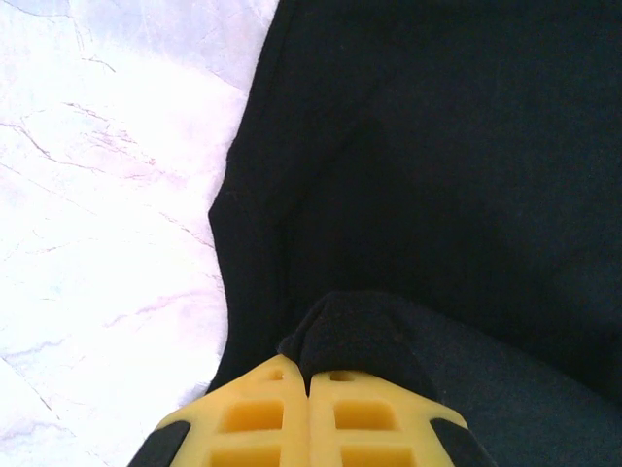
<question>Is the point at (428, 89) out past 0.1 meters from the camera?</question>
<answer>yes</answer>
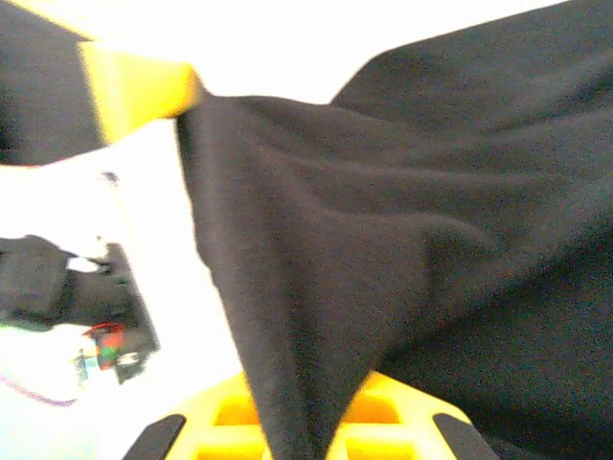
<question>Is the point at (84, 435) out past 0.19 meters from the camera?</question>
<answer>yes</answer>
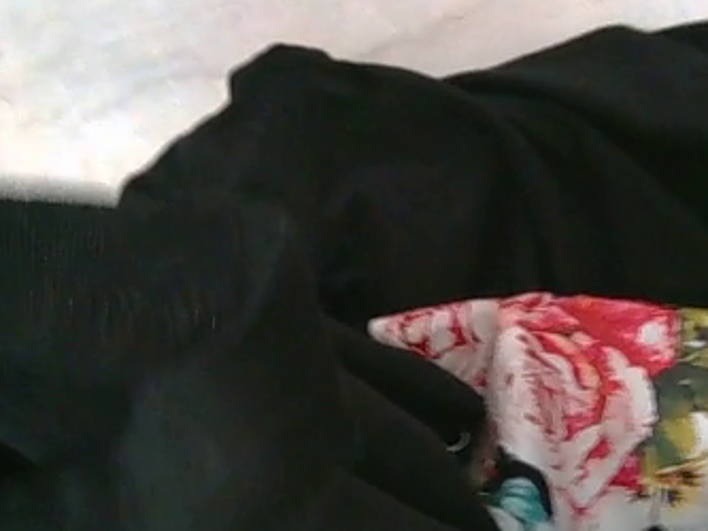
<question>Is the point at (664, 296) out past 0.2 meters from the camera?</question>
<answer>yes</answer>
